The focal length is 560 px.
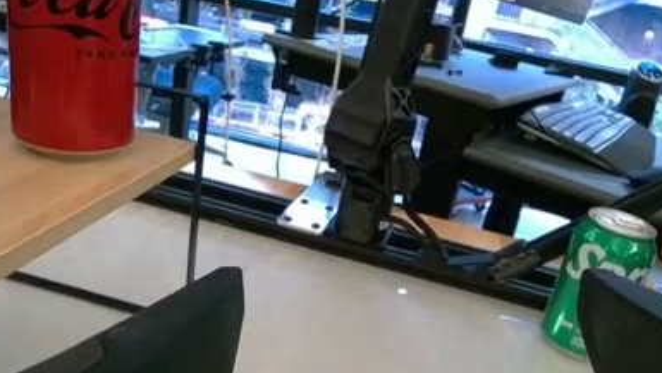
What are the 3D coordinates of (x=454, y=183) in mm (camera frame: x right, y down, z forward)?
(194, -5, 869)

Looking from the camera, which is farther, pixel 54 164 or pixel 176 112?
pixel 176 112

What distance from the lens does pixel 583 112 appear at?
1078 mm

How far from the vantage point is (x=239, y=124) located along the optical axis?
9.463ft

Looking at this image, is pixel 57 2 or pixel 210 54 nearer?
pixel 57 2

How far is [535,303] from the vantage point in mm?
542

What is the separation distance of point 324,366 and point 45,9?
0.292 metres

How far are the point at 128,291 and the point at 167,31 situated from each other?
6.695 feet

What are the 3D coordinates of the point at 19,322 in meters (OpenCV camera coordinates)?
(-0.224, 0.098, 0.402)

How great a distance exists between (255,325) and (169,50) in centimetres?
174.0

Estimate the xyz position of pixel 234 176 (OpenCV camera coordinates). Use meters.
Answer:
(-0.117, -0.012, 0.687)

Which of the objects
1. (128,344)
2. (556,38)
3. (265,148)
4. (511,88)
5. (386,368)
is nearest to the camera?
(128,344)

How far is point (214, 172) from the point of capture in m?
0.682

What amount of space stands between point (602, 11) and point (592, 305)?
3.439 m

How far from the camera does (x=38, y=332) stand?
39.5 cm

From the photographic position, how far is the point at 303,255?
1.853 feet

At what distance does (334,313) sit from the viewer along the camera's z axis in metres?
0.478

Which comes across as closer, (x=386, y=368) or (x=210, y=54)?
(x=386, y=368)

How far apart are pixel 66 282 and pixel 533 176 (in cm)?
61.5

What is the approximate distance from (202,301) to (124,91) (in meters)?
0.253

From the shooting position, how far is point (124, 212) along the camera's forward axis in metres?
0.588

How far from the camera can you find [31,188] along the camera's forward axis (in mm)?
268

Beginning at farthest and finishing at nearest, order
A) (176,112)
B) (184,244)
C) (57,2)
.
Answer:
(176,112), (184,244), (57,2)
